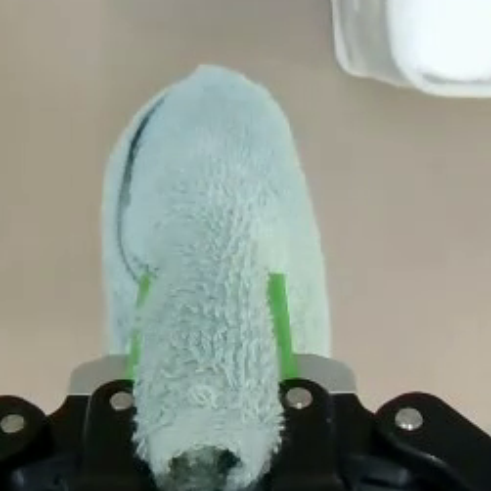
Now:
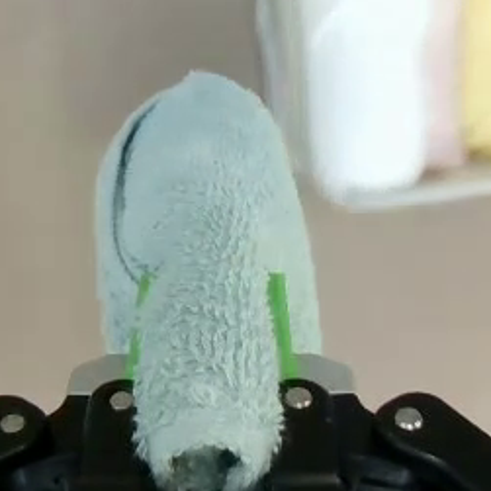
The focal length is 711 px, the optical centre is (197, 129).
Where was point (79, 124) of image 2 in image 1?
[120, 5]
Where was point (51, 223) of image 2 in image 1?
[79, 112]
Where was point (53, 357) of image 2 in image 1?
[67, 263]
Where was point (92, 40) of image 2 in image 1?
out of view
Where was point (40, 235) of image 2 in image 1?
[65, 124]
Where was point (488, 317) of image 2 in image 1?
out of view
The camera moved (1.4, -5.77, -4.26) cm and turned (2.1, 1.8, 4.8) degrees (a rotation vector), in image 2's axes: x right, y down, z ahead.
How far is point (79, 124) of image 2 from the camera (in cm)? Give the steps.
Same point in image 1: (120, 5)
Lens distortion: small
Corrected for the turn = (120, 5) rotated by (-2.1, -1.8, -4.8) degrees = (89, 39)
Parallax in y = 39 - 124 = -85 px
Pixels from centre = 39 - 129 = -90 px
Depth = (focal length * move down - pixels from centre * move ahead) / parallax = (711 * (-5.77) - (-90) * (-4.26)) / (-85) = (-4102.47 - 383.4) / (-85) = -4485.87 / (-85) = 52.8 cm
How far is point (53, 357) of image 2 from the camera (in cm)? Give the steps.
Same point in image 1: (67, 263)
Lens distortion: too large to triangulate
Depth ~ 54.3 cm
